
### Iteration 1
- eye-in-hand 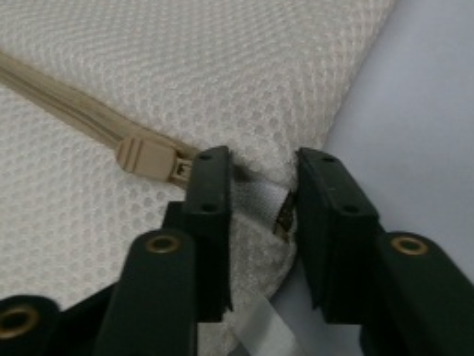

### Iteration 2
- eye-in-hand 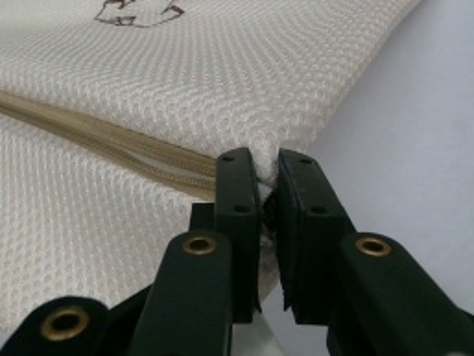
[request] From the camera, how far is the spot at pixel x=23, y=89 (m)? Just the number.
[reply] 0.177
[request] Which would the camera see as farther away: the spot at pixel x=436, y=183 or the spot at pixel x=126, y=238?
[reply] spot at pixel x=436, y=183
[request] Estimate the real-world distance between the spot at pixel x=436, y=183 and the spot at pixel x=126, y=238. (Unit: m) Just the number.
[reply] 0.124
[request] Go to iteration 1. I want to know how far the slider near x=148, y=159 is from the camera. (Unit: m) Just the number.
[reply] 0.104
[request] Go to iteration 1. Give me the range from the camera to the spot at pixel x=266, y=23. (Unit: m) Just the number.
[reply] 0.129
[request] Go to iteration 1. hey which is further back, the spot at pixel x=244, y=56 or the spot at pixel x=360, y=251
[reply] spot at pixel x=244, y=56
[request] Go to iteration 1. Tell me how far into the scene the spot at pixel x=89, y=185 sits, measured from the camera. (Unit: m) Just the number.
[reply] 0.117
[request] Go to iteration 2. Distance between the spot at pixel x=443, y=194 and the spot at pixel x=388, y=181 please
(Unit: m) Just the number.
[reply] 0.022
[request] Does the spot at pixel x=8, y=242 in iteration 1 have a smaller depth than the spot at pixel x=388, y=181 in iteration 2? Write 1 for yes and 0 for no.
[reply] 1
